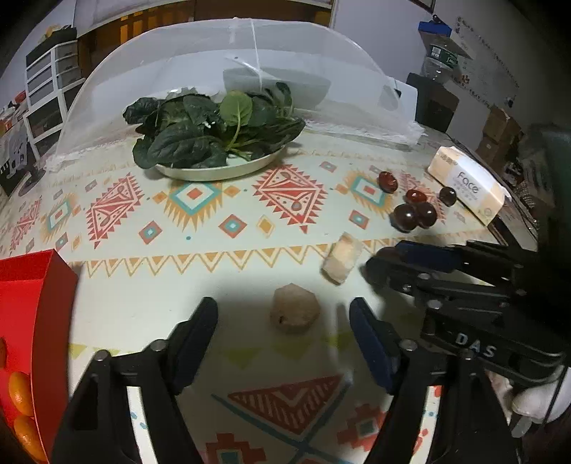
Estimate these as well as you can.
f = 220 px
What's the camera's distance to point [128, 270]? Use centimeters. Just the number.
13.2
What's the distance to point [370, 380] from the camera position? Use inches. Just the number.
4.2
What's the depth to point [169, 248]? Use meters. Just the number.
0.149
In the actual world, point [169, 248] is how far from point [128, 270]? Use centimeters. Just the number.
3.8
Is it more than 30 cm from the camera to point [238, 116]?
Nope.
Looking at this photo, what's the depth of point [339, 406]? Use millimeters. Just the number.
97
